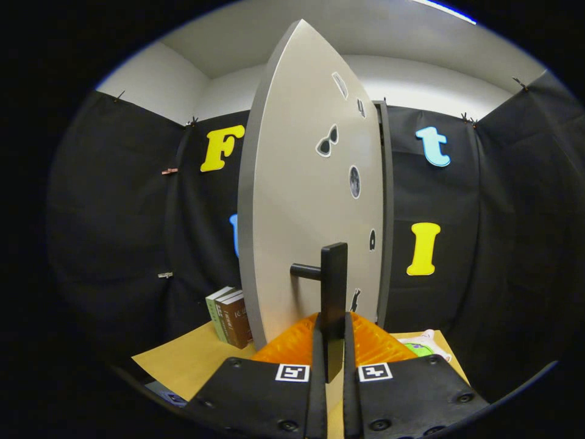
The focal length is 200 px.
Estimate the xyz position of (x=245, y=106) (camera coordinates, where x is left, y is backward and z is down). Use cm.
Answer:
(32.2, -100.0, -76.8)

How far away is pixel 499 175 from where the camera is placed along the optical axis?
21.42 inches

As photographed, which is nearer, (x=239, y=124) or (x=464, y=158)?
(x=464, y=158)

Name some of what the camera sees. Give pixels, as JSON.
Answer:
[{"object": "cabinet door", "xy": [306, 202]}, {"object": "counter", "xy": [183, 360]}]

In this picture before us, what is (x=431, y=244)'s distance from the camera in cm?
71.1

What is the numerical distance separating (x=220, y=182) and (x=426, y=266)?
1082 millimetres

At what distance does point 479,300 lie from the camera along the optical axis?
573mm

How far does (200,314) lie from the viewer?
3.160 ft

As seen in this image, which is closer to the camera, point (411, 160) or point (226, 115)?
point (411, 160)

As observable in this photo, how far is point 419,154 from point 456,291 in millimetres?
792

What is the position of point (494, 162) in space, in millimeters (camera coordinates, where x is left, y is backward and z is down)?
(-969, -565, -359)

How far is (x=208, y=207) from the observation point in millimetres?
958

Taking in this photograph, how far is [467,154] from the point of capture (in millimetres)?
664

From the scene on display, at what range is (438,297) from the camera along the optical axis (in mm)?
686

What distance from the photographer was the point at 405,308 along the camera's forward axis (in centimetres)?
72.4

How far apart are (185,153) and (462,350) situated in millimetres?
2058

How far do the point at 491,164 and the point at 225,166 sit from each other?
4.470ft
